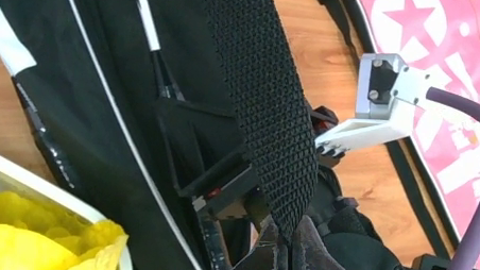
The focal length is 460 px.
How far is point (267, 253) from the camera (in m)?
0.106
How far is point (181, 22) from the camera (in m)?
0.402
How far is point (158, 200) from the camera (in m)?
0.357
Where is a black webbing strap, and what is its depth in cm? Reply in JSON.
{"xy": [244, 23], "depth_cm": 10.4}
